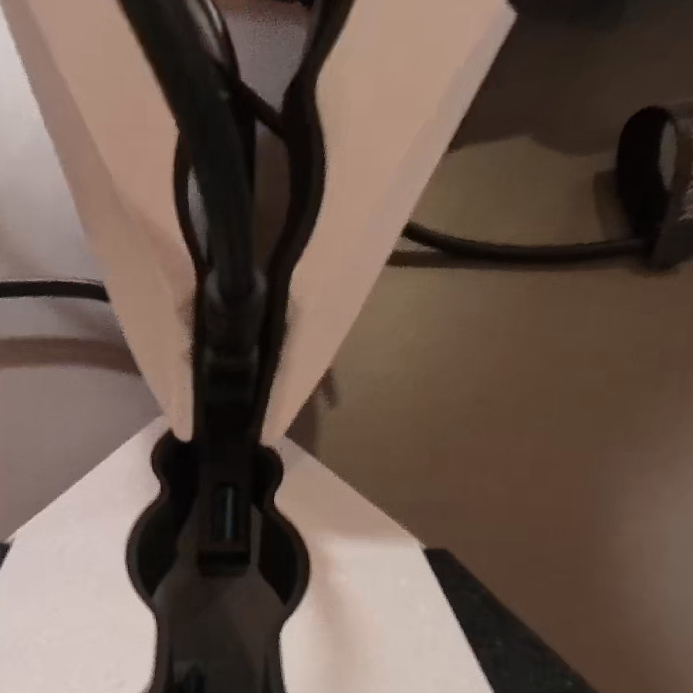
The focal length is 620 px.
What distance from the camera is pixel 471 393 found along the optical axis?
172 millimetres

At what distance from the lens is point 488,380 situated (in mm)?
174

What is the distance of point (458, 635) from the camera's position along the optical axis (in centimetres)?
7.9

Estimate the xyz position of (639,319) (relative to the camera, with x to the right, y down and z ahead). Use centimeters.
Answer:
(7.4, -0.3, 19.1)

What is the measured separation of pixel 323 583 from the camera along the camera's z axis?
0.084m

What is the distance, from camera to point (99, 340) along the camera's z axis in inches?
6.21

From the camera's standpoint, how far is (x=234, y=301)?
8.2cm

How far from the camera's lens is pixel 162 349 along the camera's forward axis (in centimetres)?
9.2

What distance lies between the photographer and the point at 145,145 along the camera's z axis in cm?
8.3

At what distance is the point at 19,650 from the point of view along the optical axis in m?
0.064
